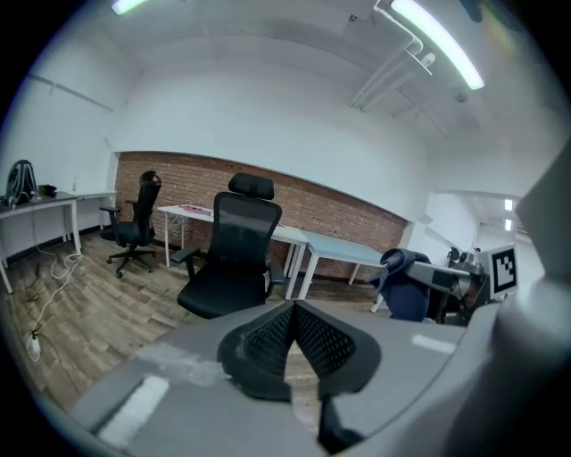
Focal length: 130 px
As far as I can tell, the spot at pixel x=191, y=303 is 0.56m from the camera.
Seen from the camera, the spot at pixel x=288, y=247 lies at a depth of 1.89m.
Along the camera's viewing axis, the spot at pixel x=273, y=160 is 1.46m out.
Seen from the camera, the spot at pixel x=351, y=303 lies at a depth of 1.64m.
Of the spot at pixel x=351, y=283 and the spot at pixel x=215, y=315, the one farther from the camera is the spot at pixel x=351, y=283.
The distance from the spot at pixel x=215, y=315 to the spot at pixel x=191, y=303 is 0.14m.
The depth of the spot at pixel x=172, y=185 is 1.46m.
